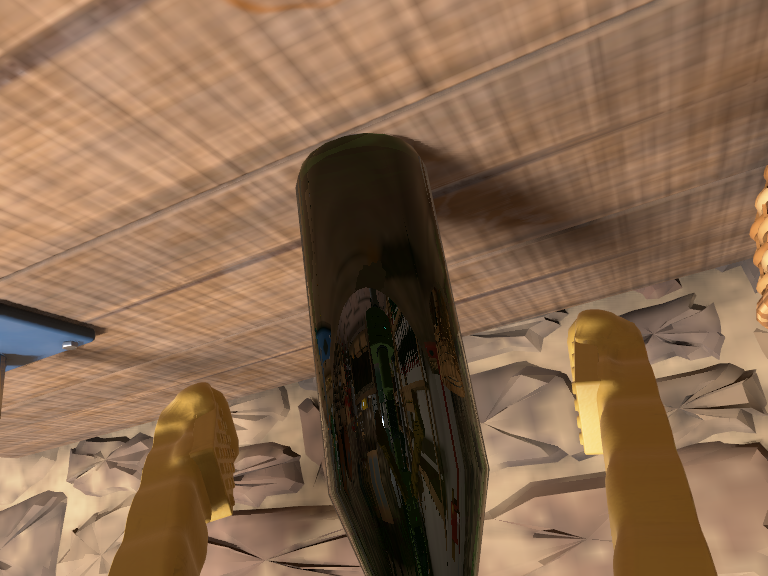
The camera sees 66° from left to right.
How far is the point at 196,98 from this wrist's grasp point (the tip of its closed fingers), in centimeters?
17.0

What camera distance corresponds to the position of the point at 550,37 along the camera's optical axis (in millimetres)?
260

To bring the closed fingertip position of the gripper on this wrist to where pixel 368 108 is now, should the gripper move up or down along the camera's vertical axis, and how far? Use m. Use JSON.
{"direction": "up", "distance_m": 0.115}

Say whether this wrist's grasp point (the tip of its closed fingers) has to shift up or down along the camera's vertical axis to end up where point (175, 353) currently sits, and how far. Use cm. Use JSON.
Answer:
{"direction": "down", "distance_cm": 3.6}

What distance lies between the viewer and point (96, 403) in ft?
2.269

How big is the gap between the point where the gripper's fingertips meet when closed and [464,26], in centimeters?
16.0

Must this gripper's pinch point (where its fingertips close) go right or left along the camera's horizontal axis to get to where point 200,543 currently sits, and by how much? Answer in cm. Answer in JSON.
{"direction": "left", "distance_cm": 4.1}

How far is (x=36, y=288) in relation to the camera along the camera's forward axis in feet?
1.330

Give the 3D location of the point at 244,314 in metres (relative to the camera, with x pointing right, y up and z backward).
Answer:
(-0.120, -0.023, -0.506)

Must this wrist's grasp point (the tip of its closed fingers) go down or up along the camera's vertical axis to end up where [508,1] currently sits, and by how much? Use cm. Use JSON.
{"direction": "up", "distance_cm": 14.4}

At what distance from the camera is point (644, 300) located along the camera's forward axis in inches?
24.07

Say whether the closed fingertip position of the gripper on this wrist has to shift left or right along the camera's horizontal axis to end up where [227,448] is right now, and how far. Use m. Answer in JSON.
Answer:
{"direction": "left", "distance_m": 0.045}

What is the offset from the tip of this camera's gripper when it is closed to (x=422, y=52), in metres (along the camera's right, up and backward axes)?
(0.013, 0.131, -0.086)

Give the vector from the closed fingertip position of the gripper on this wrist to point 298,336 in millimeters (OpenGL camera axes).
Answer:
(-88, -19, -408)

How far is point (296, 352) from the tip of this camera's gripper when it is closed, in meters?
0.467

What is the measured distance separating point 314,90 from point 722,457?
1.623ft

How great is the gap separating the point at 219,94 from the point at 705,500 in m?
0.522

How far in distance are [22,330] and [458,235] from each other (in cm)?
33.0

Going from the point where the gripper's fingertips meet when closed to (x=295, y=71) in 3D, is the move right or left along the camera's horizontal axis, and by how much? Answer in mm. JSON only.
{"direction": "left", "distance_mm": 43}

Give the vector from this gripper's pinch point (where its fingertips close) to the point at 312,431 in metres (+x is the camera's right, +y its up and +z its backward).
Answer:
(-0.091, -0.146, -0.544)
